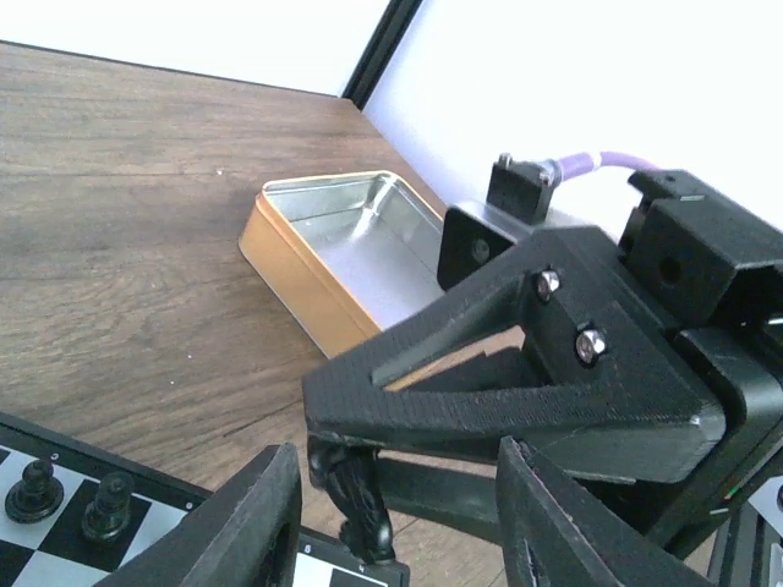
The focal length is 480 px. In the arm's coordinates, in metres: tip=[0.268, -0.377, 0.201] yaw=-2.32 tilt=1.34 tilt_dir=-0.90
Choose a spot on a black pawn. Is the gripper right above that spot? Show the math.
Black pawn: pixel (33, 498)
Where the gripper would land: (376, 492)
Error right in the image ≈ -0.076 m
Error up in the image ≈ 0.044 m
Image right, in the arm's axes = (cos(yaw), sin(yaw)) = (cos(-2.32), sin(-2.32)) = (-0.681, -0.732)
Image up, in the arm's axes = (-sin(yaw), cos(yaw)) = (0.732, -0.681)
Move = error right × image right + error up × image up = -0.076 × (-0.681, -0.732) + 0.044 × (0.732, -0.681) = (0.084, 0.026) m
Goal = tip + move = (0.268, -0.377) + (0.084, 0.026) = (0.352, -0.351) m
Length of the move = √(0.084² + 0.026²) = 0.088 m
Lined up (within 0.02 m)? 0.088 ≥ 0.02, so no
